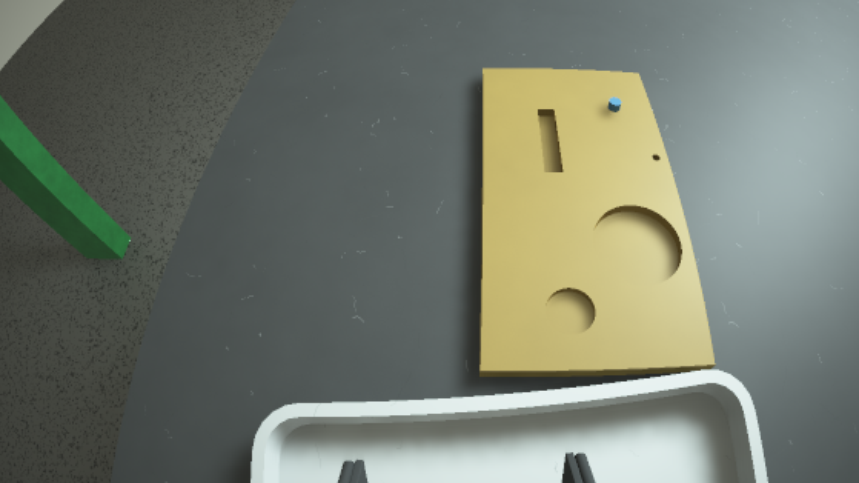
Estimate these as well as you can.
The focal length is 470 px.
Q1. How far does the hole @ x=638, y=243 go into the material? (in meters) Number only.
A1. 0.006

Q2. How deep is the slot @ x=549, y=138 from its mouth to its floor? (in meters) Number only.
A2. 0.006

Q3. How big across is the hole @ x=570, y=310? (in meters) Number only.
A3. 0.025

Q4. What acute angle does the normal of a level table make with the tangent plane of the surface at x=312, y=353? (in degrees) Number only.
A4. 90

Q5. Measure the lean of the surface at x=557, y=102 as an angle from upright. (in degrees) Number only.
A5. 89

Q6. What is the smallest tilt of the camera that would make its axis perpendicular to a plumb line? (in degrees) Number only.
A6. 57

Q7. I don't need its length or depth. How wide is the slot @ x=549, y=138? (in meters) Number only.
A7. 0.011

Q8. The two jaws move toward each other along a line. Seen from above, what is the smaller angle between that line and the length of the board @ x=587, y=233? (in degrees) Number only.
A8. 86

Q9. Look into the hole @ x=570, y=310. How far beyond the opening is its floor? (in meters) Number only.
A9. 0.004

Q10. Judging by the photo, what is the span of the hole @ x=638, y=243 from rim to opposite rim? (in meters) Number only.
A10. 0.050

